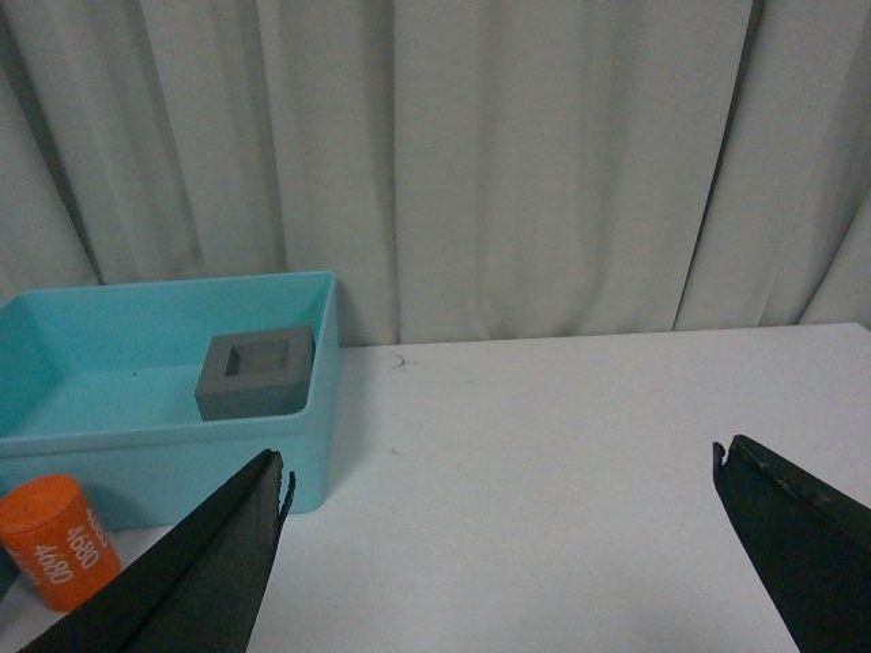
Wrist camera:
Annotating this image, I draw a line starting at the orange cylinder near (52, 536) and ending at the gripper. Does it head left or right?
Answer:
right
Which way should I slide the crop box to centre the square-recess cube near (255, 374), right or left?
Answer:
left
If I tell you to grab whichever is farther left in the image, which do you take, the square-recess cube near (255, 374) or the orange cylinder near (52, 536)?
Answer:
the orange cylinder
